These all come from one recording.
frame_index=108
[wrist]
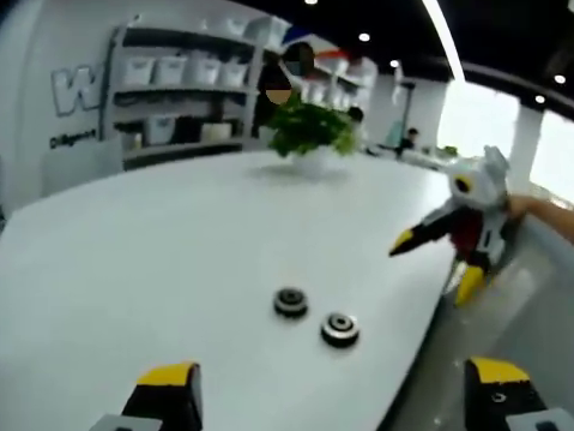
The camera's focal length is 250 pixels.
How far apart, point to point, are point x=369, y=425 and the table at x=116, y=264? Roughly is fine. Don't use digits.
four hundred thirty-two millimetres

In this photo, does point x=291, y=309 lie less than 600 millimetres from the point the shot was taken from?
yes

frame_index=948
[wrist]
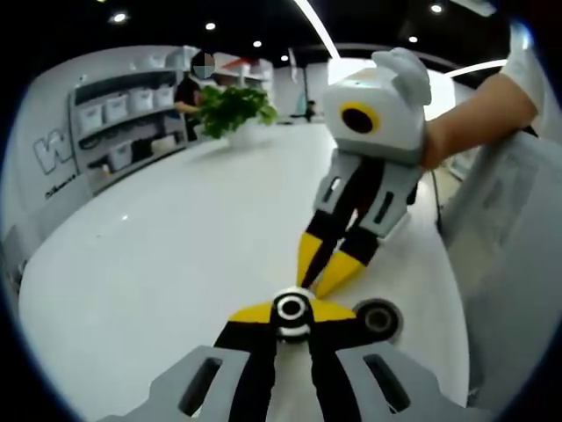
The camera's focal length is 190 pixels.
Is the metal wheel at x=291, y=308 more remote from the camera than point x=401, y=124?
yes

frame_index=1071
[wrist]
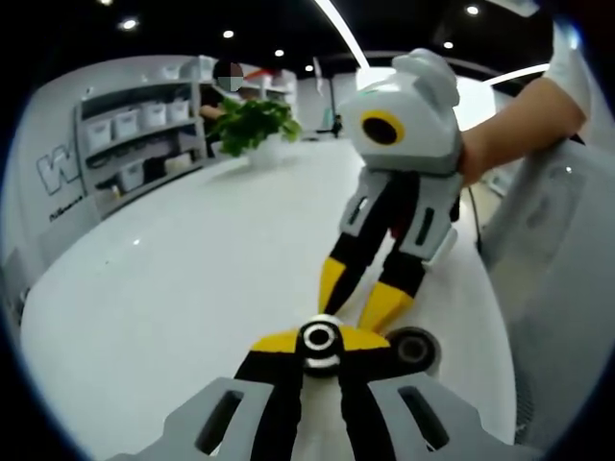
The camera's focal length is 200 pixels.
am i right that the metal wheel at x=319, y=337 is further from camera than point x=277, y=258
no

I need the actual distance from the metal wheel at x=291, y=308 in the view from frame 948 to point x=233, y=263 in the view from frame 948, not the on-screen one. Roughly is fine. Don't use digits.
ninety-four millimetres

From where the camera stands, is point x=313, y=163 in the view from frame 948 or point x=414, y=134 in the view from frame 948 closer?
point x=414, y=134 in the view from frame 948

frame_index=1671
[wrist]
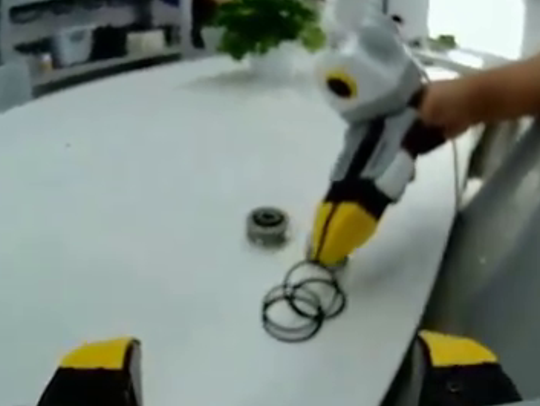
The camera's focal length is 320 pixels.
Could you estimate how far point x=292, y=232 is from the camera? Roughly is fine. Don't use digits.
three hundred twenty-four millimetres

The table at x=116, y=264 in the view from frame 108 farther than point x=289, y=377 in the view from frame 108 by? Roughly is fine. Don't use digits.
one hundred fifty millimetres

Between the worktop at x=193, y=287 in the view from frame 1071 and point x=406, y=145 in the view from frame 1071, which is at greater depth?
the worktop at x=193, y=287 in the view from frame 1071

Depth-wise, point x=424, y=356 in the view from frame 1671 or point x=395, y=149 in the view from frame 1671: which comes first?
point x=424, y=356 in the view from frame 1671

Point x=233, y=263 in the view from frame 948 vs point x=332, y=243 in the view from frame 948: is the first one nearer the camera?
no

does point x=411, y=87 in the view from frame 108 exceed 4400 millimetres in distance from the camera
no

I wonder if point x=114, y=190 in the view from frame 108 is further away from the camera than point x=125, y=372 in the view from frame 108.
yes

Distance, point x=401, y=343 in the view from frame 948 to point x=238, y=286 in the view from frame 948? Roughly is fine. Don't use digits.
one hundred fifty-two millimetres

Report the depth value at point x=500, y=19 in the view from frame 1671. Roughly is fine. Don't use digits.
three thousand two hundred eighty millimetres

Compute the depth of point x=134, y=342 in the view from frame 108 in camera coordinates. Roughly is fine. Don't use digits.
two hundred twenty-nine millimetres

